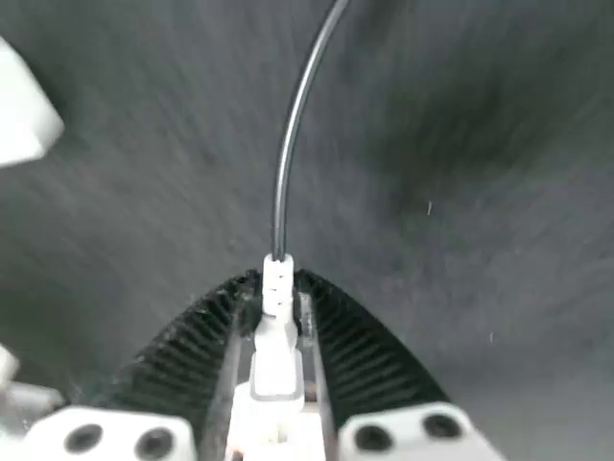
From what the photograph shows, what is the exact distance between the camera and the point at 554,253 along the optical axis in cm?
17.7

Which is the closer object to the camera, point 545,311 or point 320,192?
point 320,192

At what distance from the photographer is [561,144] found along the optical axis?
14.4cm

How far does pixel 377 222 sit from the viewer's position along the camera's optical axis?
169 millimetres

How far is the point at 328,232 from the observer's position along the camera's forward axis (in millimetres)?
174

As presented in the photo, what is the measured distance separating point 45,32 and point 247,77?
0.192 ft

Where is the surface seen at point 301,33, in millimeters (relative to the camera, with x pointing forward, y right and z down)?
(124, 0, -54)

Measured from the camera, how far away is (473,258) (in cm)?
18.1

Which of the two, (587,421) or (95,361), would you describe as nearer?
(95,361)

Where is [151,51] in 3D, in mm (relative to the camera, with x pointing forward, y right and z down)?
(128, -44, -51)

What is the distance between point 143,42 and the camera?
127 millimetres

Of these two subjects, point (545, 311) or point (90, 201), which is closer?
point (90, 201)

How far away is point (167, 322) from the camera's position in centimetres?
21.9

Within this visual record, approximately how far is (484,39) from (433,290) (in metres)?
0.109

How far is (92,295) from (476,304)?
0.178 m

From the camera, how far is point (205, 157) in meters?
0.152

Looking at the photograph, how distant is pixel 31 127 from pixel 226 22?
0.222 feet
